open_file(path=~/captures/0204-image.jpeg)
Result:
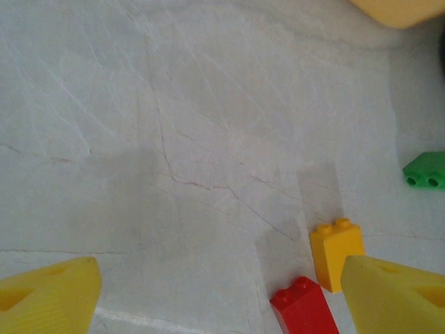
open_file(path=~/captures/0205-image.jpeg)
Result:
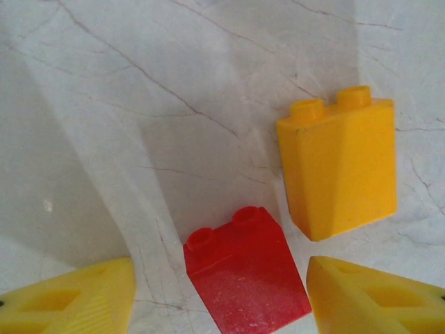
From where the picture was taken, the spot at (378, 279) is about 2.8 inches away.
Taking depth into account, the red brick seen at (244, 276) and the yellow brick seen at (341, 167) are 1.7 inches apart.
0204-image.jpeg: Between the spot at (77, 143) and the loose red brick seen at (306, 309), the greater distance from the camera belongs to the loose red brick seen at (306, 309).
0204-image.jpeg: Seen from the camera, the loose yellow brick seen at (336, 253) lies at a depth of 7.0 inches.
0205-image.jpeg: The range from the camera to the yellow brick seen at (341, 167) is 3.1 inches.
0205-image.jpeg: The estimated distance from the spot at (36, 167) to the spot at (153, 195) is 1.3 inches.
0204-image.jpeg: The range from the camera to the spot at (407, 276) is 2.9 inches.
